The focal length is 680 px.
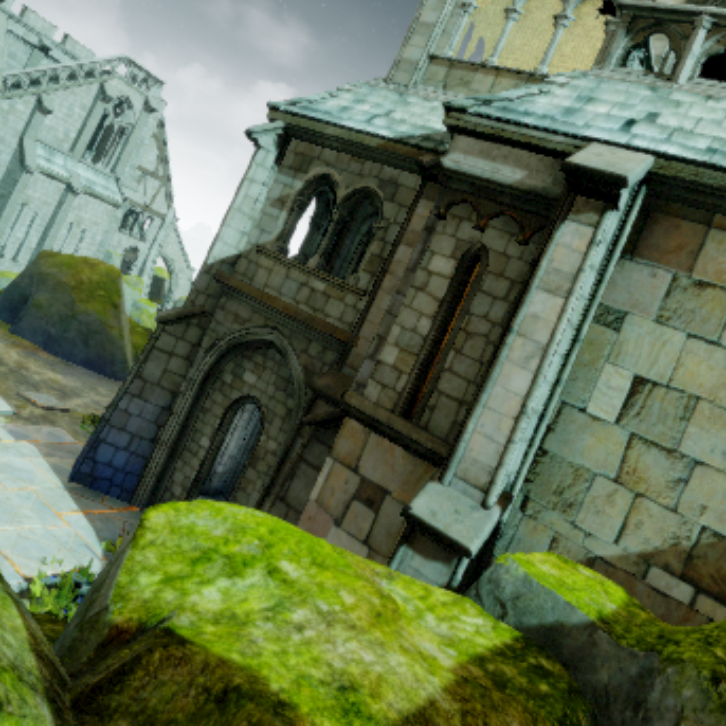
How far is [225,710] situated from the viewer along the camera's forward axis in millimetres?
2578

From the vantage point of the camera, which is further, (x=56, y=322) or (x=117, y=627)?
(x=56, y=322)

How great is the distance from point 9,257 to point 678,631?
36618 mm

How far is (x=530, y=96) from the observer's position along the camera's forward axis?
923cm

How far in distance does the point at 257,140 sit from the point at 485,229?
6090 mm

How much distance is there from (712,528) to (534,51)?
13.7 metres

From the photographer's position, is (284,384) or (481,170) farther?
(284,384)

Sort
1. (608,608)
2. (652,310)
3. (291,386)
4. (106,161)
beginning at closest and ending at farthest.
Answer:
(608,608), (652,310), (291,386), (106,161)

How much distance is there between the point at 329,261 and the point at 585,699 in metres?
13.0

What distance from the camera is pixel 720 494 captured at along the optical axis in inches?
308

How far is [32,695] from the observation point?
7.27ft

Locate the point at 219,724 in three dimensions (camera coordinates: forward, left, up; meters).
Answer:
(2.54, 0.51, -1.20)

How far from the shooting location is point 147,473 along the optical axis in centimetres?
1366

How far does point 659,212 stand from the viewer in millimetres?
8294

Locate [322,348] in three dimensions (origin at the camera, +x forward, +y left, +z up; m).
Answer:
(12.38, 0.76, 0.35)

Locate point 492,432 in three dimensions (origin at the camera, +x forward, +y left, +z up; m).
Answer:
(8.07, -1.40, -0.69)

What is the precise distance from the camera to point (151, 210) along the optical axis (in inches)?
1812

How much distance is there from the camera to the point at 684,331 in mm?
8084

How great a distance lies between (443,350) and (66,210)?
3203 cm

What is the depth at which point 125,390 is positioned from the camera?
13234 mm

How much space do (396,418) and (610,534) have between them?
8.80 ft

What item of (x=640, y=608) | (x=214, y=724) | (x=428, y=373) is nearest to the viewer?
(x=214, y=724)

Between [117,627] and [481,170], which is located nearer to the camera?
[117,627]
